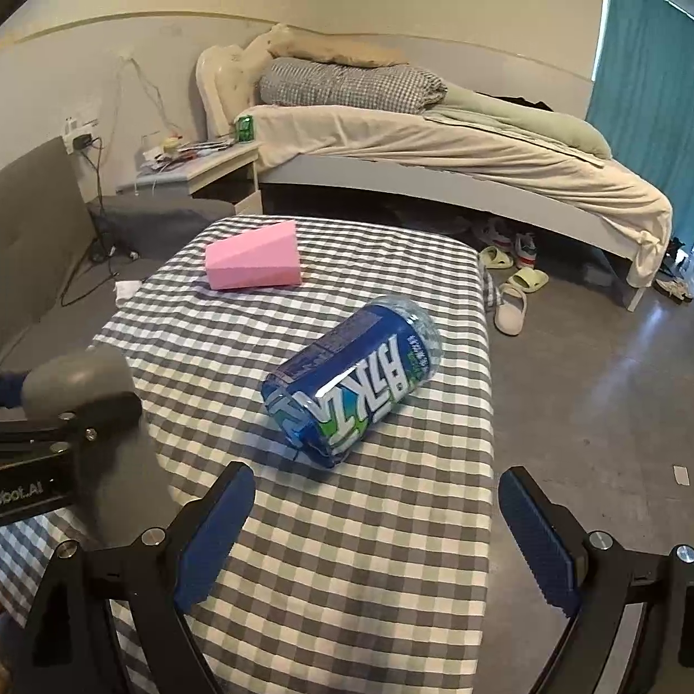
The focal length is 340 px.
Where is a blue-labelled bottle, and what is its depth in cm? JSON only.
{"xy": [343, 382], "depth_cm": 18.3}
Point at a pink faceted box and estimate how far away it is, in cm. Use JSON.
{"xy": [259, 256], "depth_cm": 30.3}
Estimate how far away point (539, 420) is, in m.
0.890
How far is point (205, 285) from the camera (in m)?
0.338
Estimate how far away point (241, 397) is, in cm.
24.8
